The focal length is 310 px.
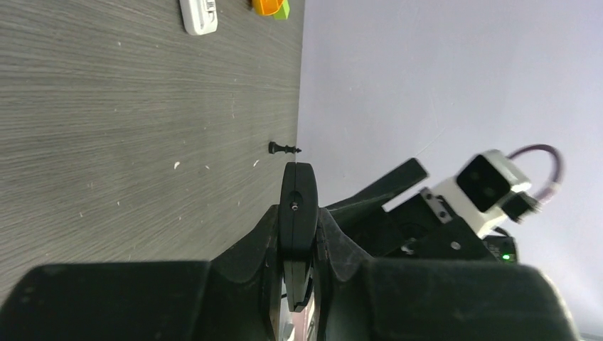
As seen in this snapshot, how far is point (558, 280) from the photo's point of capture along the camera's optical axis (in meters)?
0.792

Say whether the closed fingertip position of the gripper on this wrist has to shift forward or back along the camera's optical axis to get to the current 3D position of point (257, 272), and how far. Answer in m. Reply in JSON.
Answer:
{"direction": "back", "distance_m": 0.083}

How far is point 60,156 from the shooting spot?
0.208 m

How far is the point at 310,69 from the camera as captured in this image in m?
0.797

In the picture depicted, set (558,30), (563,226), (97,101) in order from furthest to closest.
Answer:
(563,226) → (558,30) → (97,101)

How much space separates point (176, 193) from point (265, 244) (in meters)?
0.279

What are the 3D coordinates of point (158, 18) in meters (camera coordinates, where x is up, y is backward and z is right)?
(0.141, -0.281, -0.132)

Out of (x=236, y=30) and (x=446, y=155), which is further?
(x=446, y=155)

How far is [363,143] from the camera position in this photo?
81.4cm

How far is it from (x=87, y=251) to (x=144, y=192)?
0.070m

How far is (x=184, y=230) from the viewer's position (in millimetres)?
361

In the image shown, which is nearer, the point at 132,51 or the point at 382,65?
the point at 132,51

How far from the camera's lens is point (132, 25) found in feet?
0.832

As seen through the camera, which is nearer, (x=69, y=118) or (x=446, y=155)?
(x=69, y=118)

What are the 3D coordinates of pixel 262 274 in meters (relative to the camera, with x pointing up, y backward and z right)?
(-0.023, -0.068, -0.009)

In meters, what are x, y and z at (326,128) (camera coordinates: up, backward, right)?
(0.115, -0.824, 0.067)

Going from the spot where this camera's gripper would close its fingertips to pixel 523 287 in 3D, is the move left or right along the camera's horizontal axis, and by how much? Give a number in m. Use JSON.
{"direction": "right", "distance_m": 0.027}

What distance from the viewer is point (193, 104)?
0.350 metres

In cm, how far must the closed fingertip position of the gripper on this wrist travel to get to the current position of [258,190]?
44.8

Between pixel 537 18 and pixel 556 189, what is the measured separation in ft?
1.319

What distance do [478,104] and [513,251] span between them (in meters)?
0.543

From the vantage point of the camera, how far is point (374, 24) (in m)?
0.741

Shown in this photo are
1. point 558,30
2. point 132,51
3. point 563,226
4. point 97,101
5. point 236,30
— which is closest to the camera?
point 97,101

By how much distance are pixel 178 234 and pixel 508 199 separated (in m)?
0.329

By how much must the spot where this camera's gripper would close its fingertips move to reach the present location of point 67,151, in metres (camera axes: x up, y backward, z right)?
(0.032, -0.063, -0.160)

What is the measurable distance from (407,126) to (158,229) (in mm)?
649

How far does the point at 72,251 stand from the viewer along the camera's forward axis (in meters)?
0.225
